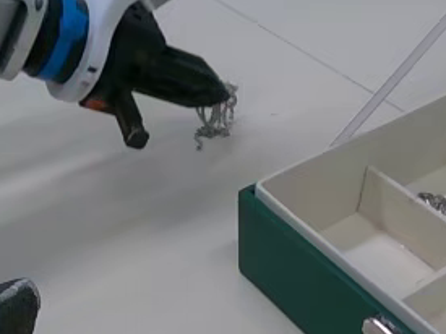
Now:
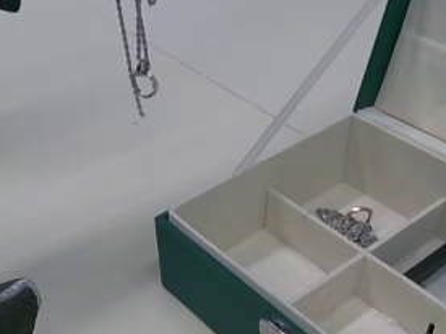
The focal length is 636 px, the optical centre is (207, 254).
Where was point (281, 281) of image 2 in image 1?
[383, 274]
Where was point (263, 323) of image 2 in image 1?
[368, 323]
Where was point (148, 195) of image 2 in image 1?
[225, 168]
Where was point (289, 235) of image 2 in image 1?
[388, 222]
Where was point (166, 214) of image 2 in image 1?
[252, 188]
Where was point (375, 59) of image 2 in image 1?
out of view
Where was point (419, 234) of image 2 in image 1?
out of view
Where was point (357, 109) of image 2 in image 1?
out of view
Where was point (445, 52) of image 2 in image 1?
out of view
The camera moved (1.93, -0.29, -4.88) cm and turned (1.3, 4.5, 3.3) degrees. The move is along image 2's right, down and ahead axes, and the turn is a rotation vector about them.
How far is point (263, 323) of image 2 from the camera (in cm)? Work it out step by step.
In image 1: (368, 323)
Lens distortion: small
Corrected for the turn = (368, 323) rotated by (-1.3, -4.5, -3.3) degrees = (320, 329)
Shift in x = 320 − 263 = 57 px
Pixels from centre = 320 − 207 = 113 px
Depth = (focal length × move right − pixels from centre × move ahead) ÷ shift = (636 × 1.93 − 113 × (-4.88)) ÷ 57 = (1227.48 − (-551.44)) ÷ 57 = 1778.92 ÷ 57 = 31.2 cm
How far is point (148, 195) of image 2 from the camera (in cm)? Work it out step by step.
In image 1: (225, 168)
Lens distortion: small
Corrected for the turn = (225, 168) rotated by (-1.3, -4.5, -3.3) degrees = (171, 183)
Shift in x = 171 − 148 = 23 px
Pixels from centre = 171 − 207 = -36 px
Depth = (focal length × move right − pixels from centre × move ahead) ÷ shift = (636 × 1.93 − (-36) × (-4.88)) ÷ 23 = (1227.48 − 175.68) ÷ 23 = 1051.8 ÷ 23 = 45.7 cm
